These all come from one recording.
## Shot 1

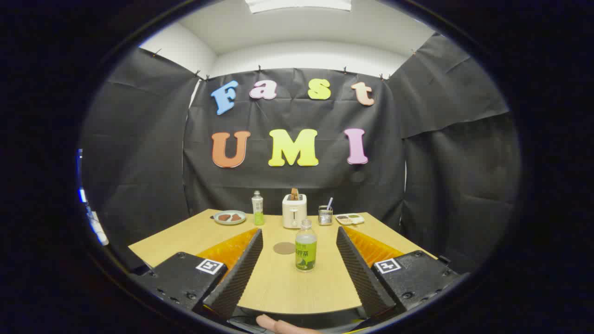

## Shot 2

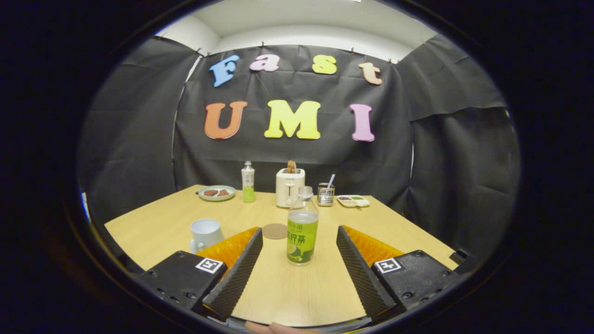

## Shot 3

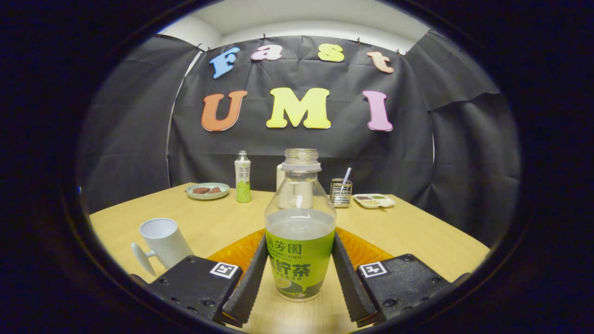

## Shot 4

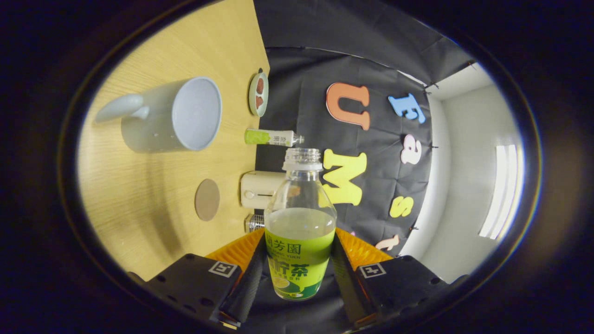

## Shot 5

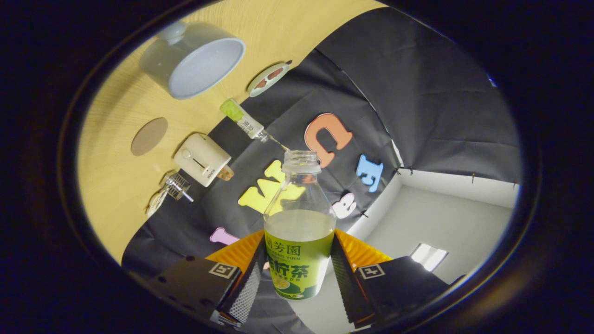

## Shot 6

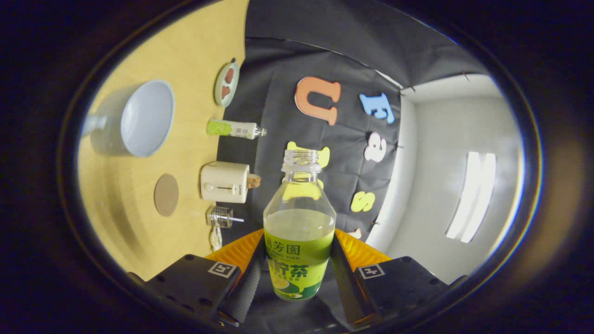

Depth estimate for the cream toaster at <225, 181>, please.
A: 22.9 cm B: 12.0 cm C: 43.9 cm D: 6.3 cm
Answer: C
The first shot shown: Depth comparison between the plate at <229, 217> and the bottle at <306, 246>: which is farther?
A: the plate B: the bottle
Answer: A
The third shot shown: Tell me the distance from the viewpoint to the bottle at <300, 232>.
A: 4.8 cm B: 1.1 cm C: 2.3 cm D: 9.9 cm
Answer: D
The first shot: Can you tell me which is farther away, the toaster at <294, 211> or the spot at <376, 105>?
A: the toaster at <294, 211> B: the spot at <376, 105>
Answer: B
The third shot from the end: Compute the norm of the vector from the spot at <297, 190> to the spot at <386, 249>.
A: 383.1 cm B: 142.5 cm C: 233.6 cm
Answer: B
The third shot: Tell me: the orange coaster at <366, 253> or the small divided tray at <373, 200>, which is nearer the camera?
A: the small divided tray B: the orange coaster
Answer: B
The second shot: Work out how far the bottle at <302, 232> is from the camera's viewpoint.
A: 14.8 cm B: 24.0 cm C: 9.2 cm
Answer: B
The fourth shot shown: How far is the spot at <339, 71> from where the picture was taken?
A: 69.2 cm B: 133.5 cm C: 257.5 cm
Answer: A
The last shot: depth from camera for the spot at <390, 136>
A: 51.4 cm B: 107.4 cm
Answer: B
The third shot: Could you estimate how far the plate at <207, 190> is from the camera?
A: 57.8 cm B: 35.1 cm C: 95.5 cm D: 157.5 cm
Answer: A
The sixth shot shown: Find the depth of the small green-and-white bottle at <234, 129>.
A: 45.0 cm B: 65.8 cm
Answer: A
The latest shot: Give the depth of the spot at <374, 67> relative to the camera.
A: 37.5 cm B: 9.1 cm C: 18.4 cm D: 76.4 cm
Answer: D
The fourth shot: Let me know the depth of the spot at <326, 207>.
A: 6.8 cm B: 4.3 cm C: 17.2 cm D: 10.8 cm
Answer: D
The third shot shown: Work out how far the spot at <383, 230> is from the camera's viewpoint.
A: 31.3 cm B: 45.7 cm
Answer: A
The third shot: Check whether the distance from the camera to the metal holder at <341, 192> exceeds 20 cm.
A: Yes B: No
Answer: A
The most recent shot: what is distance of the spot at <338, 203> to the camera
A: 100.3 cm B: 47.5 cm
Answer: A
